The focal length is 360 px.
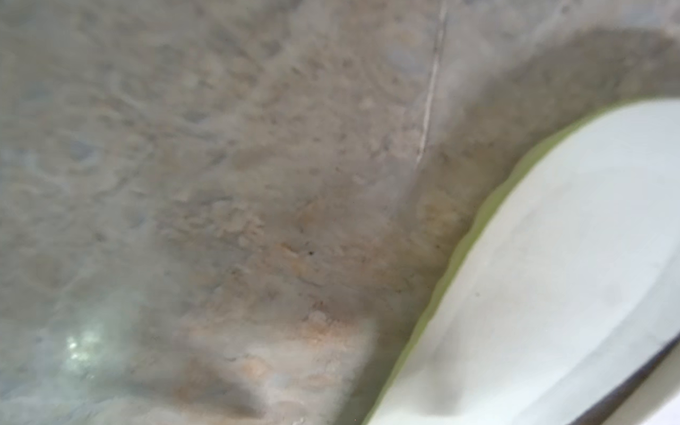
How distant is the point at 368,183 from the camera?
0.215ft

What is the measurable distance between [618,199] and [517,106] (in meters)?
0.028

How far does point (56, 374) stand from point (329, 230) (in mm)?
72

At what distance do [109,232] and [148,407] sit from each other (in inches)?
2.08

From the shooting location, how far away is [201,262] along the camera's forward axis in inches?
2.81

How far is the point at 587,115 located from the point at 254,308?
0.074 m

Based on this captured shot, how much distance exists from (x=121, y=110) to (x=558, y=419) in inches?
5.59

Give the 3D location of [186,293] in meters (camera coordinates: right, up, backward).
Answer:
(-0.032, -0.016, -0.075)

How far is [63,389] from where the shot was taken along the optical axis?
8.6cm

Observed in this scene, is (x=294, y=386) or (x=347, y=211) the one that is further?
(x=294, y=386)

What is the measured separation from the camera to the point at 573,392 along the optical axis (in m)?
0.102

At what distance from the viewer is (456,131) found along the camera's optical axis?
0.203ft

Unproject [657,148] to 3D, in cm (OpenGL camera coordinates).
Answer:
(5.6, 1.0, -6.1)

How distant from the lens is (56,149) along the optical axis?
5.8 centimetres

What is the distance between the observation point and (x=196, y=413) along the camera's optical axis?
96 mm

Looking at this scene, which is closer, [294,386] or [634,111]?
[634,111]

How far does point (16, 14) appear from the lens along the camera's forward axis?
50 millimetres

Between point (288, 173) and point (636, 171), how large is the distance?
63mm

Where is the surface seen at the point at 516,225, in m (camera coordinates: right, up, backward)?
(0.035, -0.003, -0.069)

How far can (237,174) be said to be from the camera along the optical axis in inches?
2.47
